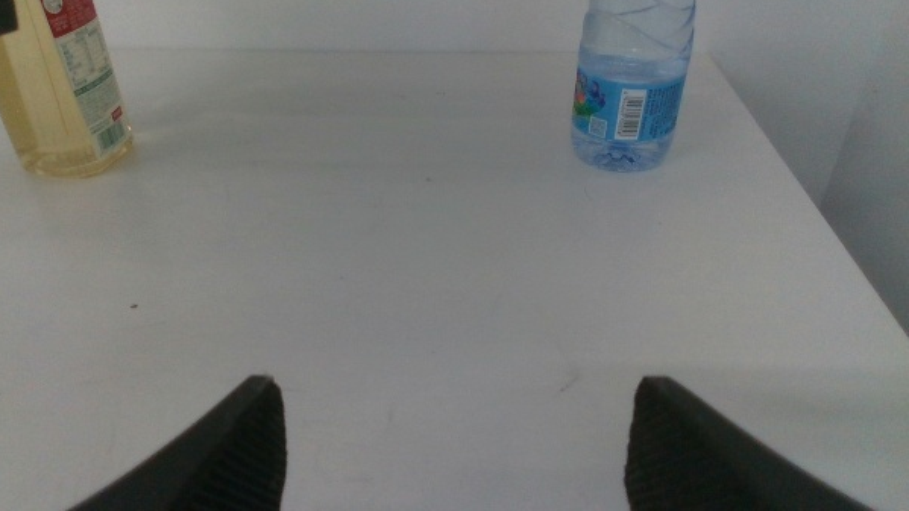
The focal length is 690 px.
[request] By how much, and which way, is the yellow bottle off to the side of the gripper?
[reply] Left 0.223 m.
[request] If I'm looking through this camera, how far away is the yellow bottle?
[reply] 0.406 m.
